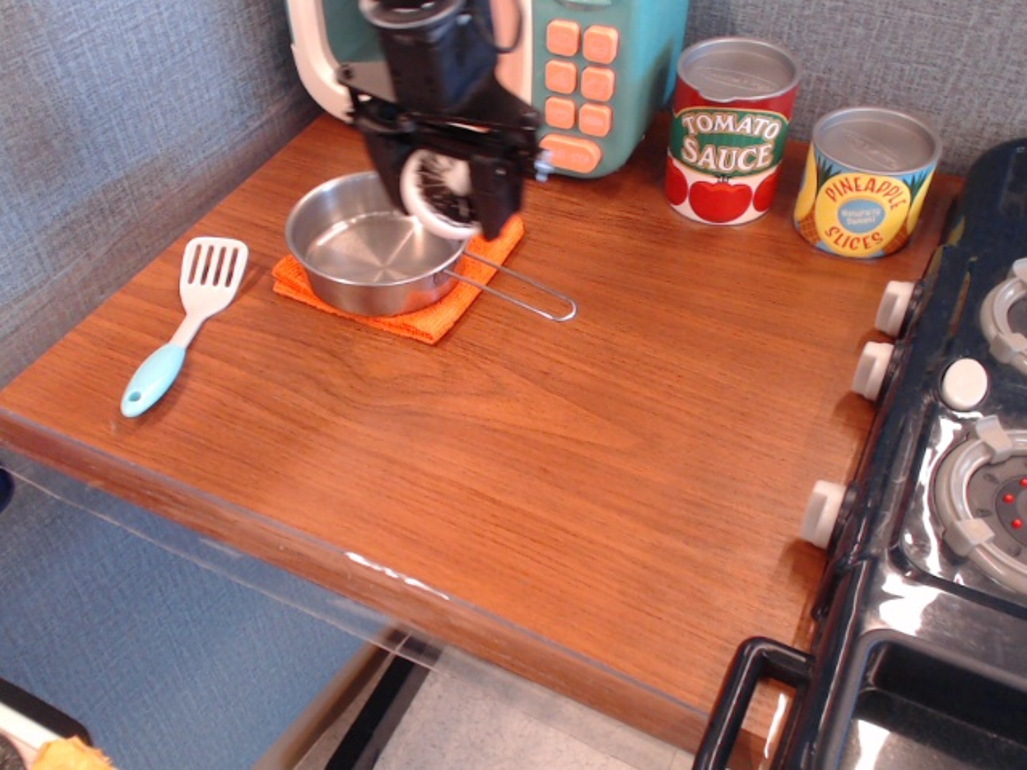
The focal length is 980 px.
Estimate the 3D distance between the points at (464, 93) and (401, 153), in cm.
5.7
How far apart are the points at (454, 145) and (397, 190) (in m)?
0.046
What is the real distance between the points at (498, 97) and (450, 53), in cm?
3.0
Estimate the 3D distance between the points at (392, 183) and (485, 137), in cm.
5.8
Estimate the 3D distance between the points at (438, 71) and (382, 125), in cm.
5.6
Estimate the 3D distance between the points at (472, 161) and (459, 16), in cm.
6.1
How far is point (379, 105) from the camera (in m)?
0.438
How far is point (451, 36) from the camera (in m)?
0.391
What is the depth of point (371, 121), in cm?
43.8
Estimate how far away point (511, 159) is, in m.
0.421
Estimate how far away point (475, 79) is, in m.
0.420
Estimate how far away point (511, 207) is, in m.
0.462
